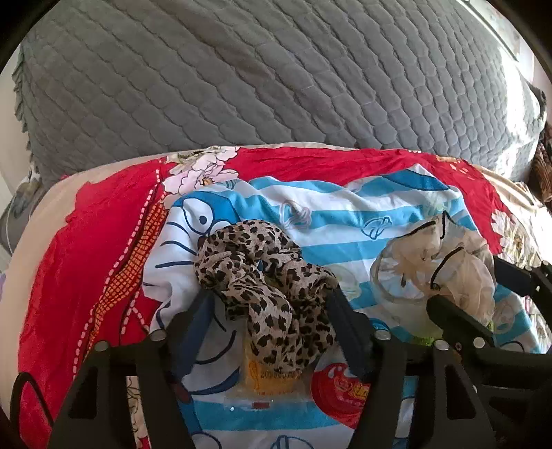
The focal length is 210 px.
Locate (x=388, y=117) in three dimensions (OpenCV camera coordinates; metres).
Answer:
(0.243, -0.250, 0.351)

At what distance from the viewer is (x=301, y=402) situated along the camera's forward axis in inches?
4.69

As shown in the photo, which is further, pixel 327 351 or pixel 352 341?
pixel 327 351

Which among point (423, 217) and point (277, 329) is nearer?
point (277, 329)

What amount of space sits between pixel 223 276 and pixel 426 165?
37.3 cm

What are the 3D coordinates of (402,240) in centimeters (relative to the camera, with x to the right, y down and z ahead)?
(8.7, 0.3, 12.6)

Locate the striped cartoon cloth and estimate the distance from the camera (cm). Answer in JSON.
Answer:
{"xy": [345, 221], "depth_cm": 19.4}

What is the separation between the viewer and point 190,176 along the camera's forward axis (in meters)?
0.253

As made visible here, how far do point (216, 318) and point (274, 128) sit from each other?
335mm

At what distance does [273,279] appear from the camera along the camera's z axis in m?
0.135

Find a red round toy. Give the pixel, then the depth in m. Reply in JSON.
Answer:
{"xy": [342, 390], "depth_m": 0.092}

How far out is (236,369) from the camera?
0.136 metres

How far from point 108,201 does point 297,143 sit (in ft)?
1.092

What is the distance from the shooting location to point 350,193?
18.9 centimetres

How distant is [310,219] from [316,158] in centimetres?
14.0

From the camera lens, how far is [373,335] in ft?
0.237

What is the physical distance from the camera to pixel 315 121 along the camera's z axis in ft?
1.163

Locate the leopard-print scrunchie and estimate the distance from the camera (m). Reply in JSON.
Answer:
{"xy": [266, 283], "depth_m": 0.129}

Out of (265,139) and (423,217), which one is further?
(265,139)

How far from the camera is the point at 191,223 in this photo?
16.6 cm
